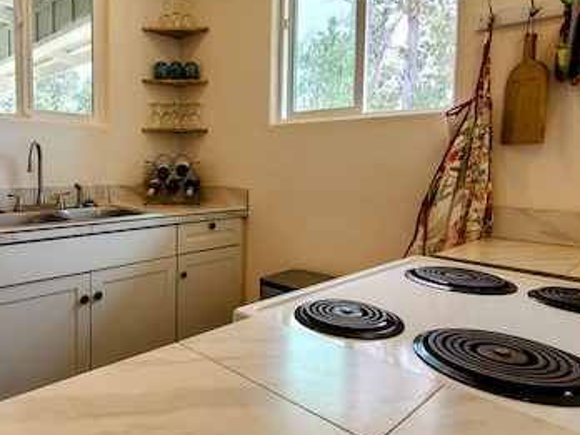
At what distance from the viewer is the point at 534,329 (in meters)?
0.95

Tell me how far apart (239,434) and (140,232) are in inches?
66.1

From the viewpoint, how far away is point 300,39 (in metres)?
2.53

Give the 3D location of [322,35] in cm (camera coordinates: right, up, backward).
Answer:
(15, 100, -243)

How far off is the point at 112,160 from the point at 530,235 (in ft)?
7.03

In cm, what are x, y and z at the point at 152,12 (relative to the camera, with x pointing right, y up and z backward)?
(-92, 138, -273)

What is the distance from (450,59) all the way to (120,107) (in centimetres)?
182

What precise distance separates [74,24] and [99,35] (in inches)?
6.2

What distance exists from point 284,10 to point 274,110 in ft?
1.91

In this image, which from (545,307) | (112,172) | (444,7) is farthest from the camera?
(112,172)

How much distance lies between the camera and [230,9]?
2.65 metres

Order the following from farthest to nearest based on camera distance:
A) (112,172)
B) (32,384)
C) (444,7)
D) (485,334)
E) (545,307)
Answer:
1. (112,172)
2. (444,7)
3. (32,384)
4. (545,307)
5. (485,334)

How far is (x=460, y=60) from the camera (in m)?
1.95

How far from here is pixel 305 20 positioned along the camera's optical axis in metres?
2.50

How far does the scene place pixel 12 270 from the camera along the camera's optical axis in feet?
5.00

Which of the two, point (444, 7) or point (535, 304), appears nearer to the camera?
point (535, 304)

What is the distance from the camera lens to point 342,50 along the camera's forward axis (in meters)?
2.36

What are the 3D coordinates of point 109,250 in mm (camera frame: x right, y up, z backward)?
(-832, -151, -1895)

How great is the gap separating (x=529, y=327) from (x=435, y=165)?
1.18 meters

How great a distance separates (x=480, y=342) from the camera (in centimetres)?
83

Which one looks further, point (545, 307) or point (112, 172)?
point (112, 172)

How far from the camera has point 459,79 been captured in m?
1.96

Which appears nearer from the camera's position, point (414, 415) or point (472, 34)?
point (414, 415)
